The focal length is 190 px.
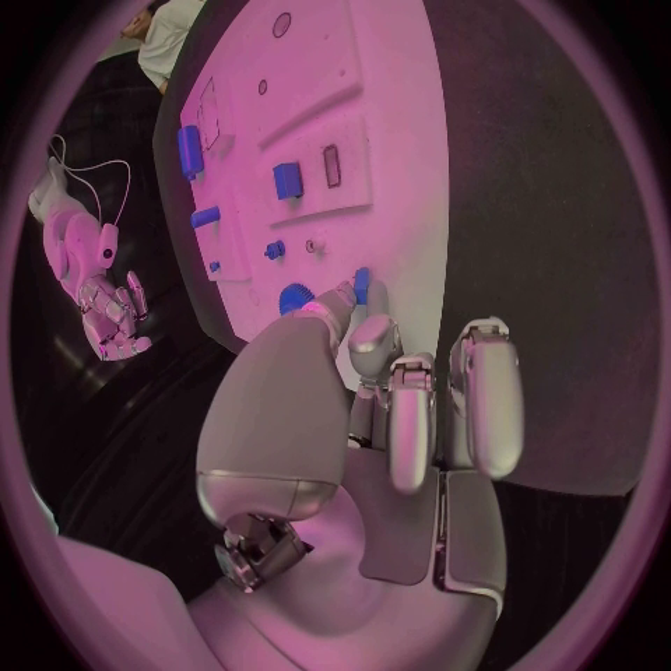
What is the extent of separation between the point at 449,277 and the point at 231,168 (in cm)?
24.8

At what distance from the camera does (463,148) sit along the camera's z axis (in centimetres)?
7.5

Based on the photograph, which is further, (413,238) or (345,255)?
(345,255)

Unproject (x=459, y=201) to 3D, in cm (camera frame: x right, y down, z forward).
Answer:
(7.4, -6.6, 9.1)

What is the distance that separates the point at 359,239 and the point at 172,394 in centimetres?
110.7

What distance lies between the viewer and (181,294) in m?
0.794

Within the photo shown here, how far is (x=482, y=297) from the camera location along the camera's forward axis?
0.108 metres

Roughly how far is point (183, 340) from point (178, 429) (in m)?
0.422

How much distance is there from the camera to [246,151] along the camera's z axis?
15.1cm

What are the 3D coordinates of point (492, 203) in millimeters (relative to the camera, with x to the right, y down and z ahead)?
(93, -64, 80)

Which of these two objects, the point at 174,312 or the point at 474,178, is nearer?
the point at 474,178

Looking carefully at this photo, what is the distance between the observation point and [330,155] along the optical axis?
11.1 cm

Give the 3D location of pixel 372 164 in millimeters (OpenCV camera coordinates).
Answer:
(23, -93, 107)

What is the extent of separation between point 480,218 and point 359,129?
8.8cm

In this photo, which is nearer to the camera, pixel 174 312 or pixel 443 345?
pixel 443 345

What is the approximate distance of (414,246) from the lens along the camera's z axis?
0.119 meters

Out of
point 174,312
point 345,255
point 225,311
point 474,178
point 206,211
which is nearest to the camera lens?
point 474,178

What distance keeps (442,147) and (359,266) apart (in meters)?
0.092

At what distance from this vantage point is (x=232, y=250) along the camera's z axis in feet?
0.722

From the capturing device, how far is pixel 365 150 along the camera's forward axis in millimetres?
101

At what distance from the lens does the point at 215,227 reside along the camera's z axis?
21.8cm

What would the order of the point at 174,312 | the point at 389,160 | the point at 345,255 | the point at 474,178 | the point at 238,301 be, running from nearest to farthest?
the point at 474,178, the point at 389,160, the point at 345,255, the point at 238,301, the point at 174,312

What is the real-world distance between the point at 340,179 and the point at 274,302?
0.509ft
